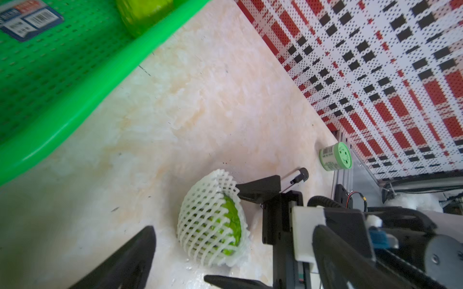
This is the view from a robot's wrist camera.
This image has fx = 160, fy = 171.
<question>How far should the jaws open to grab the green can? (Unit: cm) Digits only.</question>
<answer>8.2</answer>
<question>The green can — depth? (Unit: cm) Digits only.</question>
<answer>41.4</answer>
